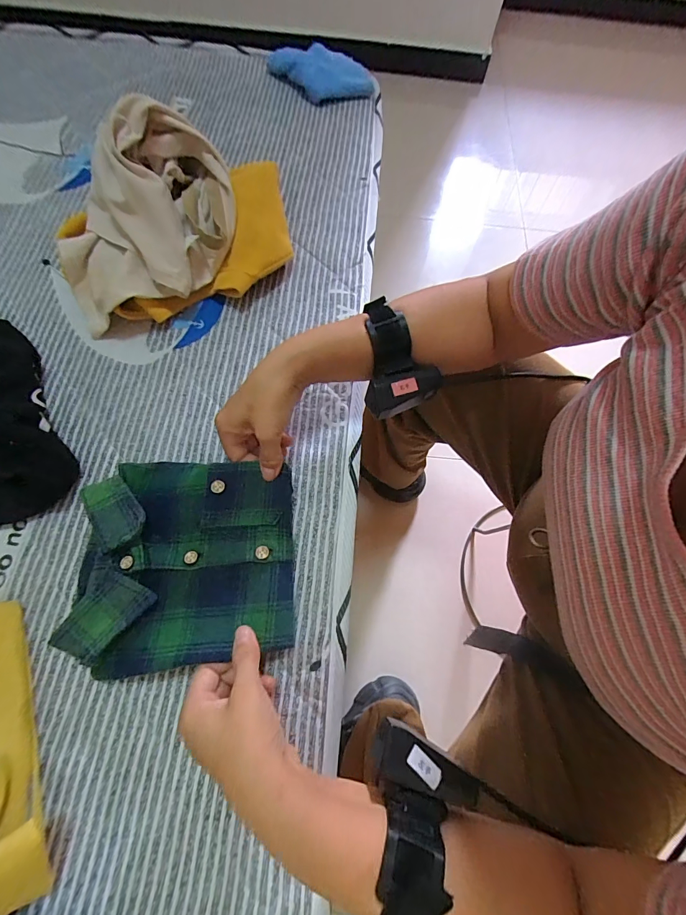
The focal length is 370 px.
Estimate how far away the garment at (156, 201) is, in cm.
39.9
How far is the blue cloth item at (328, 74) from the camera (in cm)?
62.2
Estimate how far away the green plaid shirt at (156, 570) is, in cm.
31.6
